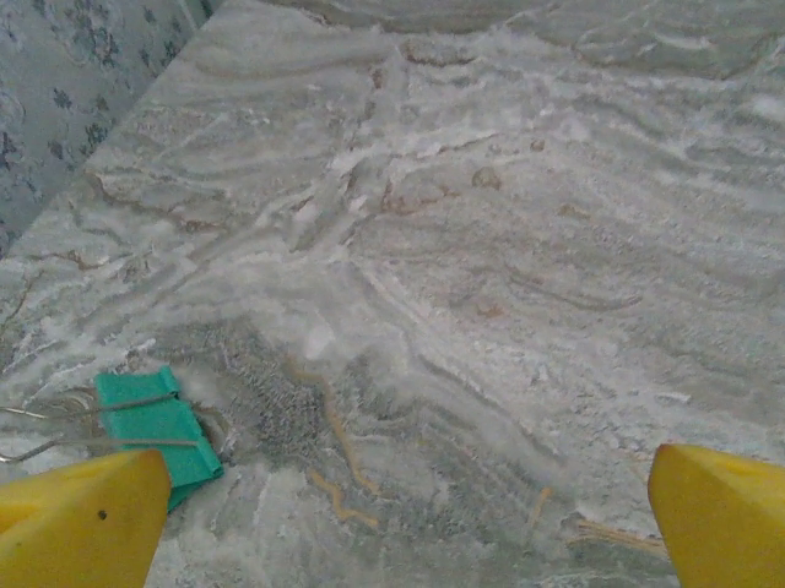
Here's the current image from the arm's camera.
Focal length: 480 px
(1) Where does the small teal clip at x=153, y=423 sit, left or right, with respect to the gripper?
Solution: left
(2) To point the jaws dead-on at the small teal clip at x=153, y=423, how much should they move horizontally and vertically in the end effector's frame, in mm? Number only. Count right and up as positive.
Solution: (-83, -35)
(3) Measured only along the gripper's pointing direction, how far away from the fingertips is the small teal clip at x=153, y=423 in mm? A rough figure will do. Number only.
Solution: 55
